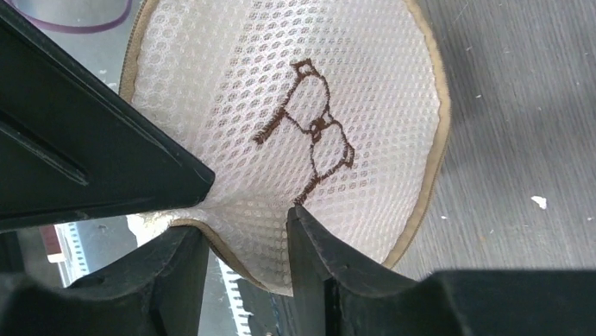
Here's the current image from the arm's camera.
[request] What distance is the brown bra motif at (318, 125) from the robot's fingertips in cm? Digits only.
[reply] 4.7
